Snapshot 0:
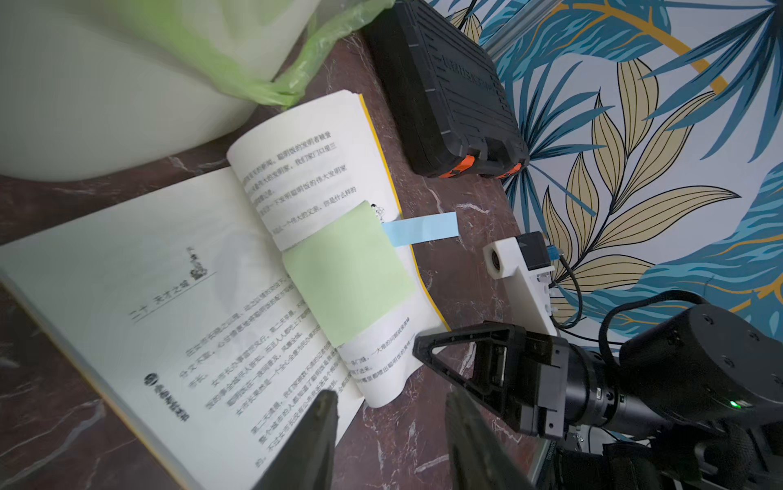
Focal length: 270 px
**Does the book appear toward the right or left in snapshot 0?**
Left

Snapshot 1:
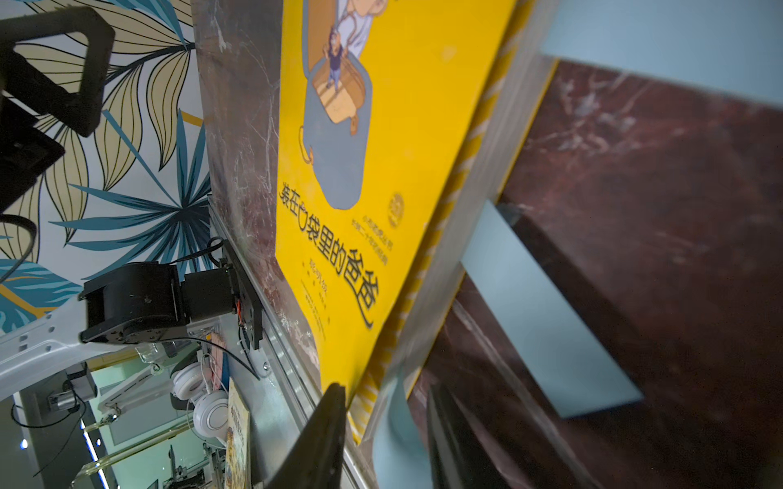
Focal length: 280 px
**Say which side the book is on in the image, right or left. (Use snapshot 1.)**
Left

